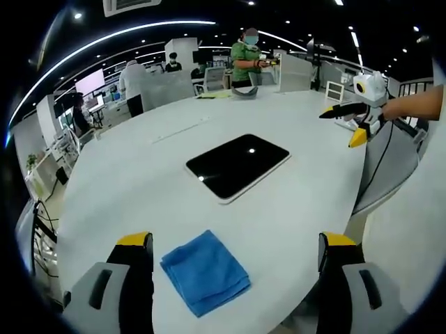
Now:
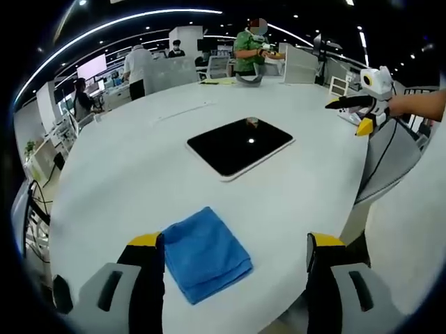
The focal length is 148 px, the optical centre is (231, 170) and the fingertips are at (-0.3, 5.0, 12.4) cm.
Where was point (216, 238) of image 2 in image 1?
[216, 258]
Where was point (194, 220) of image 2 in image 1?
[196, 243]
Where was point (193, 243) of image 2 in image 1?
[196, 264]
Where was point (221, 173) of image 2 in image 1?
[219, 196]
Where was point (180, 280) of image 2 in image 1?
[186, 296]
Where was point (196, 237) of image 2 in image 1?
[199, 258]
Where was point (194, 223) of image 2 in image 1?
[196, 245]
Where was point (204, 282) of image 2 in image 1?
[207, 298]
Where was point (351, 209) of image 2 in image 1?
[348, 220]
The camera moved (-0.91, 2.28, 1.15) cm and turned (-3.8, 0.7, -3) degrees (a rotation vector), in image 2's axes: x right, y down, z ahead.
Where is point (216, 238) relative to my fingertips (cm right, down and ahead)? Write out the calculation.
In image 1: (216, 258)
Lens distortion: too large to triangulate
Depth by eye ≈ 17.3 cm
Right of the camera ≈ -1.9 cm
Down from the camera ≈ 8.6 cm
From the fingertips = (right, down, depth) - fingertips = (-1.9, 8.6, 17.3) - (-0.3, 5.0, 12.4) = (-1.6, 3.6, 4.9) cm
Is that point where the fingertips would close? no
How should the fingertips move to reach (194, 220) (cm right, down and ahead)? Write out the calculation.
In image 1: (196, 243)
Lens distortion: too large to triangulate
Depth by eye ≈ 18.3 cm
Right of the camera ≈ -4.9 cm
Down from the camera ≈ 6.6 cm
From the fingertips = (right, down, depth) - fingertips = (-4.9, 6.6, 18.3) - (-0.3, 5.0, 12.4) = (-4.6, 1.6, 5.9) cm
Is that point where the fingertips would close? no
